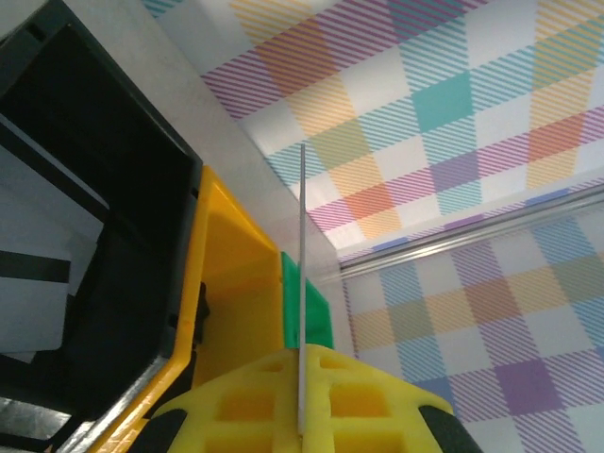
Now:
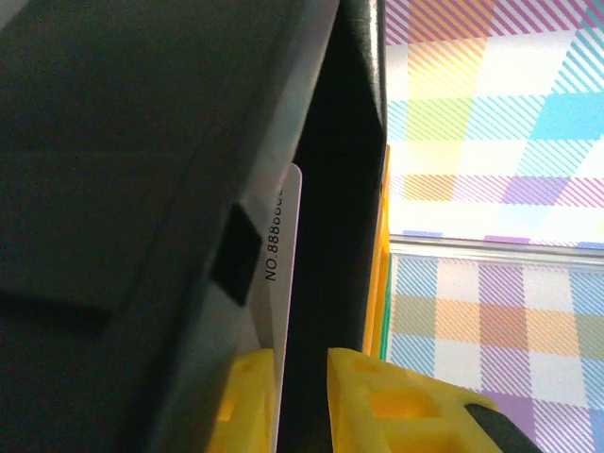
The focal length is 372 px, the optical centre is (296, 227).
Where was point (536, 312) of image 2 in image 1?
[516, 277]
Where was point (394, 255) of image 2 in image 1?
[373, 272]
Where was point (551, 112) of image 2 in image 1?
[425, 106]
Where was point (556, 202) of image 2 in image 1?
[482, 174]
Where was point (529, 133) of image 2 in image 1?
[419, 128]
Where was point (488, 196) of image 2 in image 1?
[422, 190]
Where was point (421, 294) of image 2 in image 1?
[409, 299]
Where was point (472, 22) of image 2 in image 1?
[320, 66]
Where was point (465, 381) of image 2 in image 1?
[475, 365]
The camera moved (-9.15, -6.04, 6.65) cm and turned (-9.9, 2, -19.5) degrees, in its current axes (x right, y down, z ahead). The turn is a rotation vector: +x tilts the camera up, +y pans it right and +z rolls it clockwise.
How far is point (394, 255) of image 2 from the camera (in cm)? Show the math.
Same point in image 1: (373, 272)
Lens distortion: small
Without the rotation = (373, 272) rotated by (9.9, -2, 19.5) degrees = (351, 229)
Shift in x = 351 - 394 = -43 px
Pixels from centre = 351 - 296 = 55 px
Depth = (focal length * move right - pixels from centre * move ahead) / shift = (372 * (-9.15) - 55 * 6.65) / (-43) = (-3403.8 - 365.75) / (-43) = -3769.55 / (-43) = 87.7 cm
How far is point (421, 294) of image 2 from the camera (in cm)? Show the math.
Same point in image 1: (409, 299)
Lens distortion: small
Without the rotation = (409, 299) rotated by (9.9, -2, 19.5) degrees = (374, 265)
Shift in x = 374 - 421 = -47 px
Pixels from centre = 374 - 296 = 78 px
Depth = (focal length * move right - pixels from centre * move ahead) / shift = (372 * (-9.15) - 78 * 6.65) / (-47) = (-3403.8 - 518.7) / (-47) = -3922.5 / (-47) = 83.5 cm
